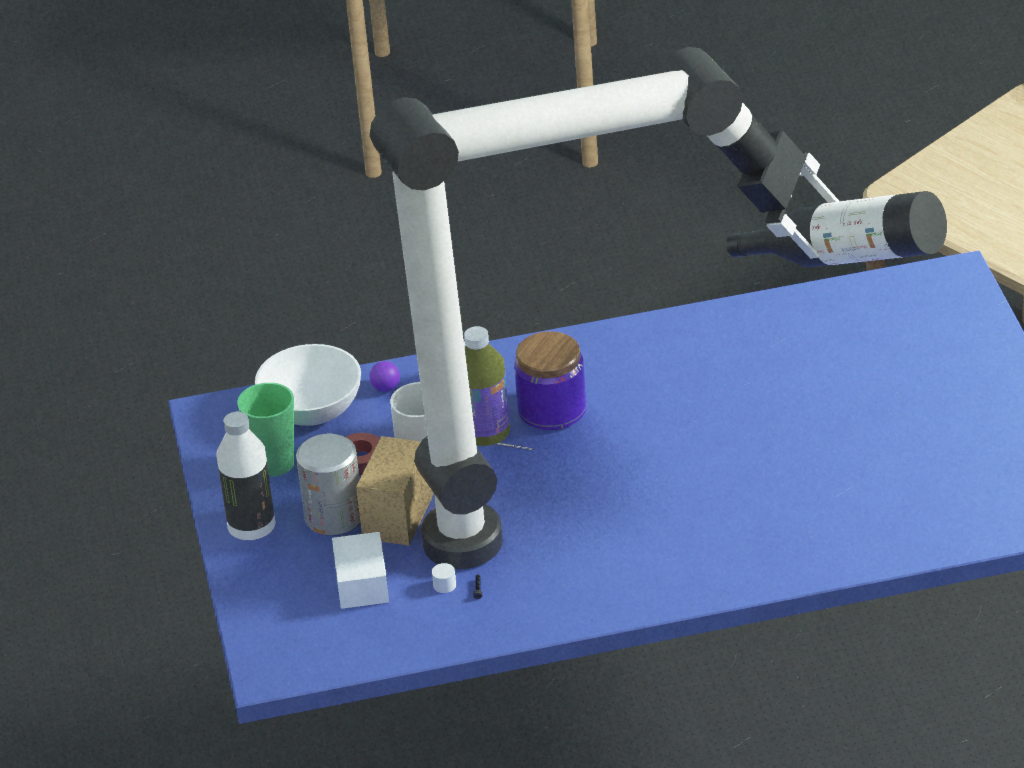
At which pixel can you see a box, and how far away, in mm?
(360,570), 4346 mm

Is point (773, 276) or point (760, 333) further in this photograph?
point (773, 276)

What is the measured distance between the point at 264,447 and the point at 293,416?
0.379ft

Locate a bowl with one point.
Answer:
[314,380]

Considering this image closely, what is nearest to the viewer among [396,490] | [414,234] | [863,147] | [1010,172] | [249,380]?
[414,234]

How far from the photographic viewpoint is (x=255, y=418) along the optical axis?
449.4 centimetres

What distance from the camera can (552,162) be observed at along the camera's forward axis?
6.29m

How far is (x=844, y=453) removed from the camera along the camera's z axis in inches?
178.14

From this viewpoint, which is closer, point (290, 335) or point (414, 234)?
point (414, 234)

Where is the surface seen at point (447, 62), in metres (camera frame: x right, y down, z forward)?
(-0.118, -0.586, 6.558)

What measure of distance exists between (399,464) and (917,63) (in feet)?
7.55

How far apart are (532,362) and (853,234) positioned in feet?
1.53

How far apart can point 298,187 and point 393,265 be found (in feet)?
0.98

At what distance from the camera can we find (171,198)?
6.28 m

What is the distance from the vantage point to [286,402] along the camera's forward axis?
454.7 centimetres

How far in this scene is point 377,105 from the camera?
646.5cm

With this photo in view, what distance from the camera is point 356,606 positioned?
4.36 meters

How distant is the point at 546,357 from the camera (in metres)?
4.55

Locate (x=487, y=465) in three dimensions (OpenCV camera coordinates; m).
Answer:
(-0.029, 0.098, 4.328)
